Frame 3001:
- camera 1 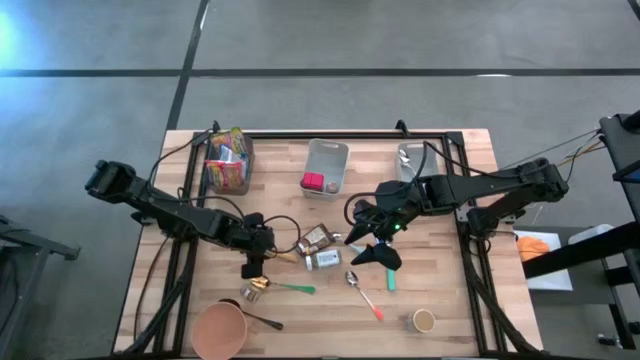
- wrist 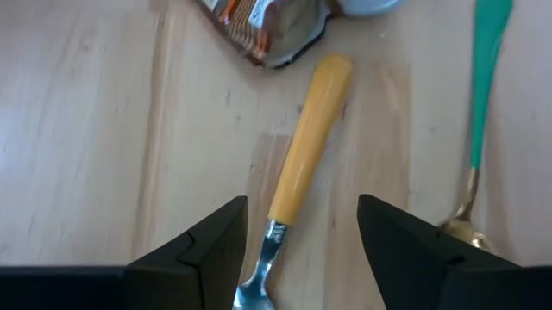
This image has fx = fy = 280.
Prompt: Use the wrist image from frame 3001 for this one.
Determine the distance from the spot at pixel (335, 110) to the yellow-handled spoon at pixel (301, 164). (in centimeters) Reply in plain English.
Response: Around 3.6 cm.

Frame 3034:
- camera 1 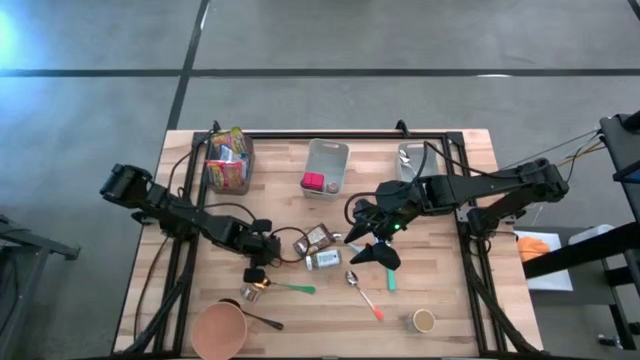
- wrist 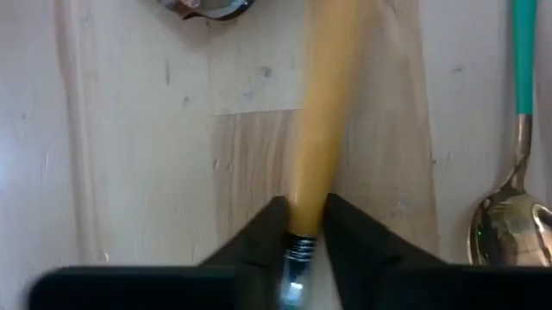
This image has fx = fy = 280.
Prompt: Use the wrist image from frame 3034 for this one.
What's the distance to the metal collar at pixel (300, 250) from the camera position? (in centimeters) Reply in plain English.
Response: 9.6 cm, roughly.

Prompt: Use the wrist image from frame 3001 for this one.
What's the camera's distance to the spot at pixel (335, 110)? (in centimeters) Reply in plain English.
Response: 15.1 cm.

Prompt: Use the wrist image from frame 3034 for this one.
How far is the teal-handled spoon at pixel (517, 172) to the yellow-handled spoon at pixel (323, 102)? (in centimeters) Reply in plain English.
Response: Around 7.6 cm.

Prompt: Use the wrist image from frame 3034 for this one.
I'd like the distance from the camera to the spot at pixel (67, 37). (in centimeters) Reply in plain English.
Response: It's about 10.4 cm away.

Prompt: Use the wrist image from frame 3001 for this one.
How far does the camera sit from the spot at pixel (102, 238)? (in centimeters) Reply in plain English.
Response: Depth: 14.2 cm.

